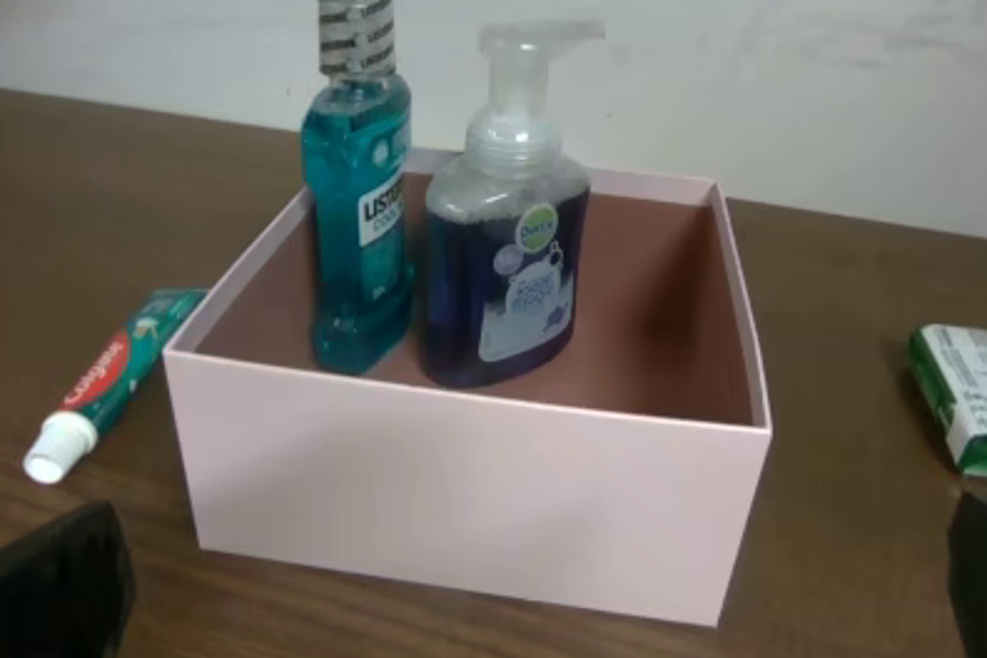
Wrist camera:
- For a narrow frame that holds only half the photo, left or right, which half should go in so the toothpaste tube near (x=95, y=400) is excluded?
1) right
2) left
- 1) right
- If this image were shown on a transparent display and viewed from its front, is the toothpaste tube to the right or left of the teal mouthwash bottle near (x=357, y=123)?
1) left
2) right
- 1) left
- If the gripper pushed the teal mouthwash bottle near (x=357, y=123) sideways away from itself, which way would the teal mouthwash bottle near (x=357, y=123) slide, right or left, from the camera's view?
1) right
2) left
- 2) left
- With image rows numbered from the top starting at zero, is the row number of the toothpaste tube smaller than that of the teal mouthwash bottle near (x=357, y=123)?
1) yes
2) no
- 2) no
